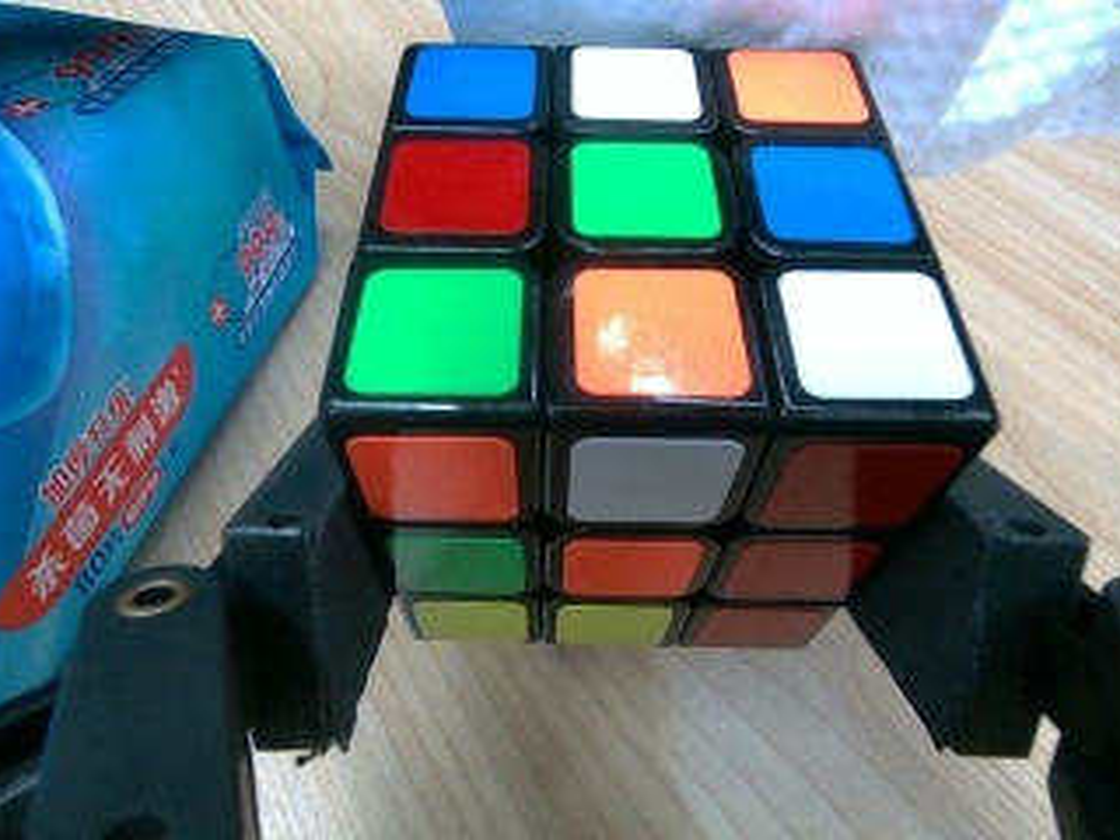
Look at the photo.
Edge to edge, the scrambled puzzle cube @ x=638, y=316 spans 5.1 cm.
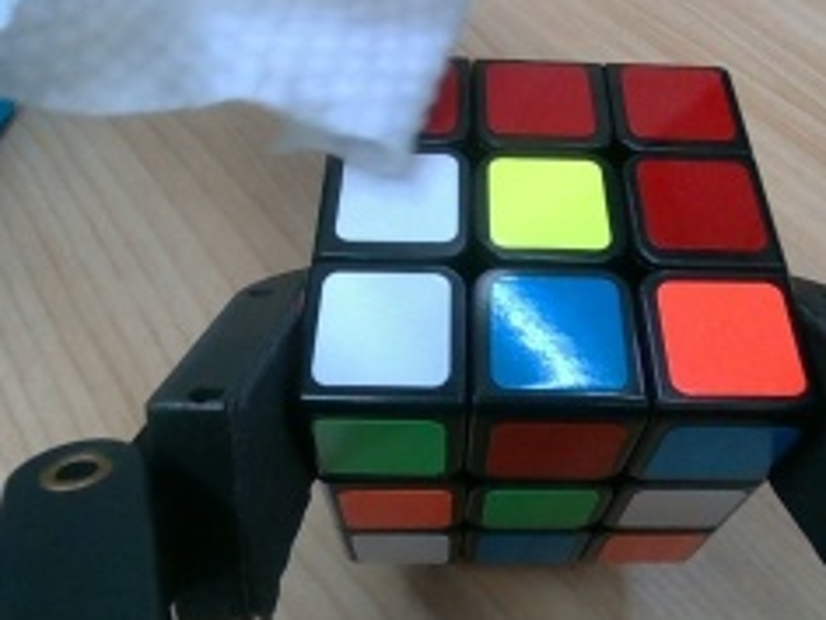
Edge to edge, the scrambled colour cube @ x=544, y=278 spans 5.0 cm.
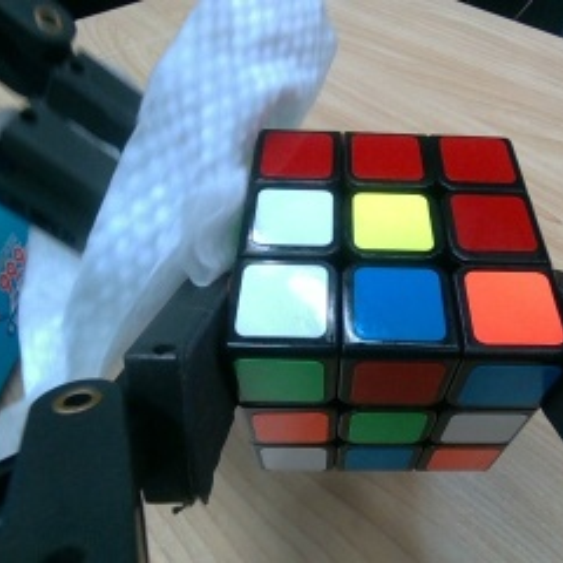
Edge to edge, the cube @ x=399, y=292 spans 4.9 cm.
